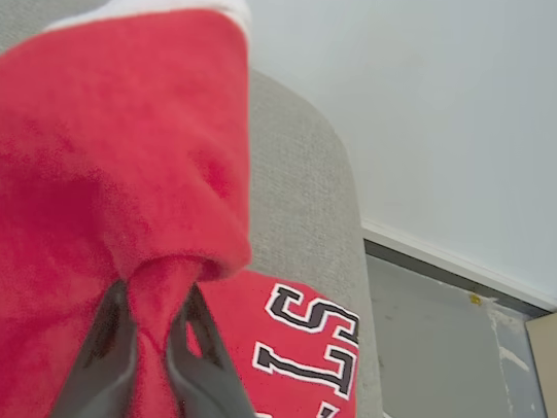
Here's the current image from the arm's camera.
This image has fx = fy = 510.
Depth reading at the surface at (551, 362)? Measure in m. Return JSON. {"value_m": 1.014}
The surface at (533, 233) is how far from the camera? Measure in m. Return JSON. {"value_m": 0.890}
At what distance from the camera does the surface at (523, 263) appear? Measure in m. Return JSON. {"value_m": 0.964}
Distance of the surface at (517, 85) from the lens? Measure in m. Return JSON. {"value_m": 0.646}
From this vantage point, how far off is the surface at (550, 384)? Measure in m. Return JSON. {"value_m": 1.004}
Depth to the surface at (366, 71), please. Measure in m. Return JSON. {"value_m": 0.618}
